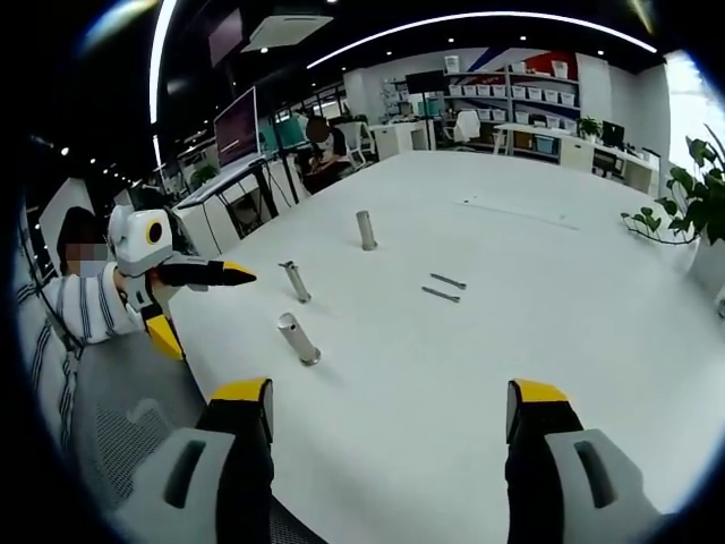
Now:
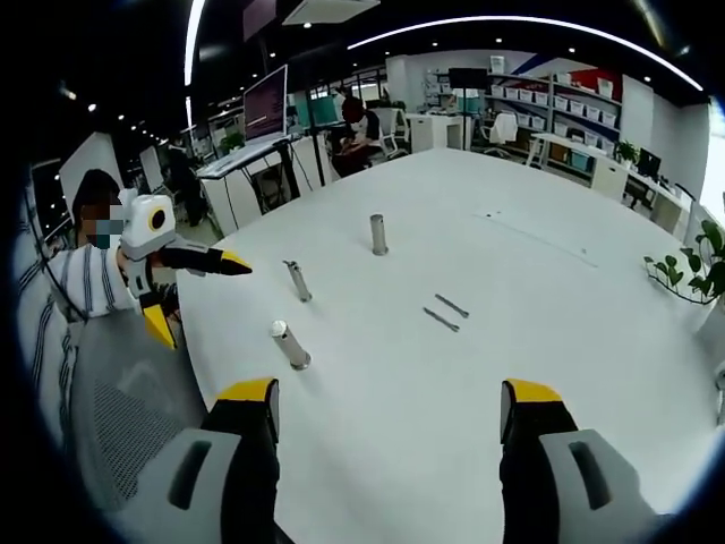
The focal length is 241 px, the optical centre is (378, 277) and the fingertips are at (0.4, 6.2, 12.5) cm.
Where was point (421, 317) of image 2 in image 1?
[421, 296]
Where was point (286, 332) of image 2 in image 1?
[294, 323]
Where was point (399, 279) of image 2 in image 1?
[393, 267]
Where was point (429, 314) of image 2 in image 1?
[428, 291]
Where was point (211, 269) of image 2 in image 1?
[213, 281]
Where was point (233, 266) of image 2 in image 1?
[237, 276]
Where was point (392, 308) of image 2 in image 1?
[391, 293]
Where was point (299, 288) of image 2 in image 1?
[298, 289]
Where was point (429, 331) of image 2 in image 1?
[429, 307]
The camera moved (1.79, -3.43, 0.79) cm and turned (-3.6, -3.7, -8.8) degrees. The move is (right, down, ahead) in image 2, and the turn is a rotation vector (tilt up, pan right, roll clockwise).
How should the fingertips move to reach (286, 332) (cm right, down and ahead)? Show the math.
Match in image 1: (294, 323)
Lens distortion: too large to triangulate
Depth by eye ≈ 21.0 cm
Right of the camera ≈ -8.6 cm
Down from the camera ≈ 5.2 cm
Offset = (right, down, depth) − fingertips = (-8.6, 5.2, 21.0) − (0.4, 6.2, 12.5) = (-9.0, -1.0, 8.5) cm
Is that point where the fingertips would close? no
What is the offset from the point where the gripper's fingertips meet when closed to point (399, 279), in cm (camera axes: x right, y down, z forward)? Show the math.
Match in image 1: (393, 267)
Lens distortion: small
Without the rotation = (393, 267) rotated by (3.6, 3.7, 8.8) degrees = (411, 255)
Parallax in y = 255 − 279 = -24 px
Pixels from centre = 255 − 277 = -22 px
Depth = (focal length × move down − pixels from centre × move ahead) ÷ parallax = (241 × (-3.43) − (-22) × 0.79) ÷ (-24) = (-826.63 − (-17.38)) ÷ (-24) = -809.25 ÷ (-24) = 33.7 cm
Right of the camera = (x − centre x) × depth ÷ focal length = (399 − 378) × 33.7 ÷ 241 = 2.9 cm
Down from the camera = (y − centre y) × depth ÷ focal length = (279 − 277) × 33.7 ÷ 241 = 0.3 cm
Offset = (right, down, depth) − fingertips = (2.9, 0.3, 33.7) − (0.4, 6.2, 12.5) = (2.5, -5.9, 21.2) cm
Is that point where the fingertips would close? no
